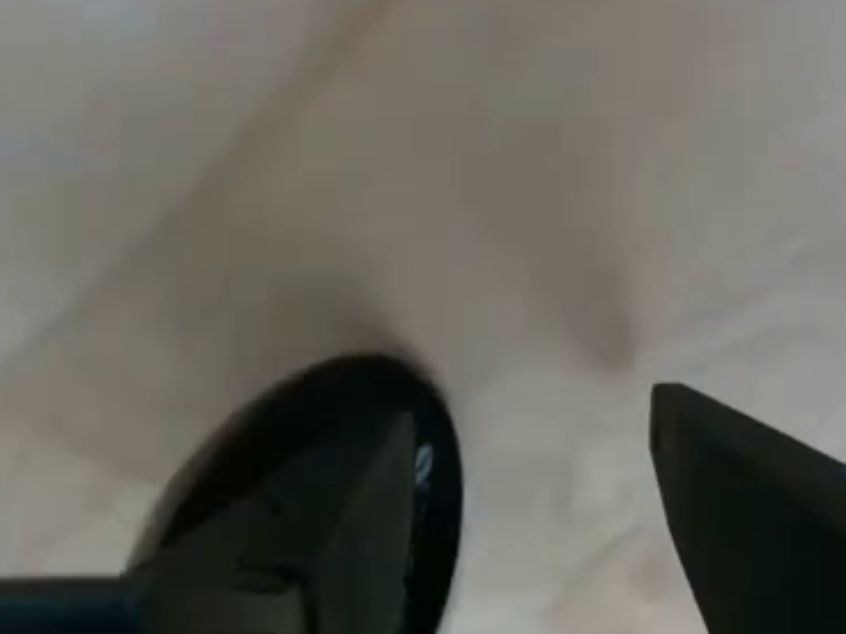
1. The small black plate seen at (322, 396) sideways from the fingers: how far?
Approximately 2.9cm left.
